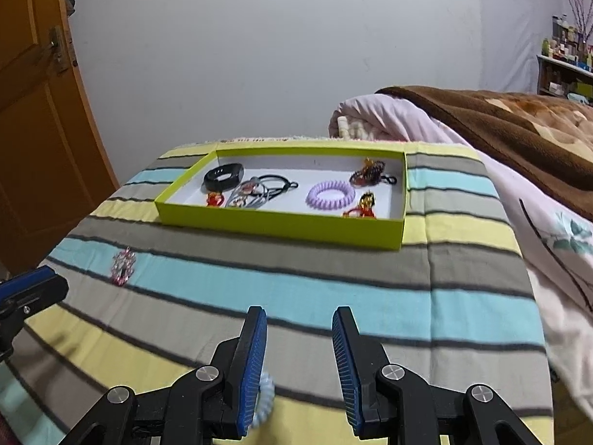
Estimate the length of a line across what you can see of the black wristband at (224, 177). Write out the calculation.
Actual size ≈ 5.5 cm
Endpoints: (204, 185), (243, 171)
Size in pixels = √((243 − 204)² + (185 − 171)²) = 41 px
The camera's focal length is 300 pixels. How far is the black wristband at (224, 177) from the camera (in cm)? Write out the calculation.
Distance = focal length × actual size / size in pixels = 300 × 5.5 / 41 = 40.2 cm
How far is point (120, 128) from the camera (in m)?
1.158
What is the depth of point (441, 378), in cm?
16.2
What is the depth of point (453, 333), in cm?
18.3
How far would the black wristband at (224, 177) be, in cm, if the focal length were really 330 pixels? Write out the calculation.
Distance = focal length × actual size / size in pixels = 330 × 5.5 / 41 = 44.3 cm
